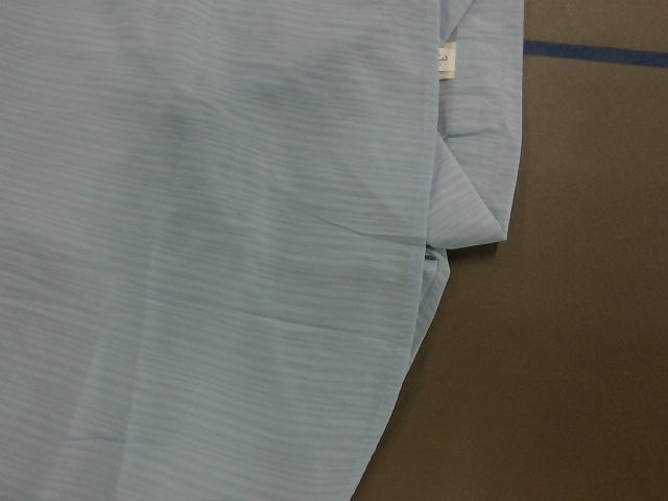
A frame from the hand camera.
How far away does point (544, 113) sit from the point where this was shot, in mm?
Depth: 290 millimetres.
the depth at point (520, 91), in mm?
The camera is 291 millimetres from point (520, 91).
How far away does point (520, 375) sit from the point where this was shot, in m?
The depth is 0.26 metres.
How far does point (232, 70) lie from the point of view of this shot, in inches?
It's about 12 inches away.
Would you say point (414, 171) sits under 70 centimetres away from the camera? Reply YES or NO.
YES.
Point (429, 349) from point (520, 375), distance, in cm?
5 centimetres or so.
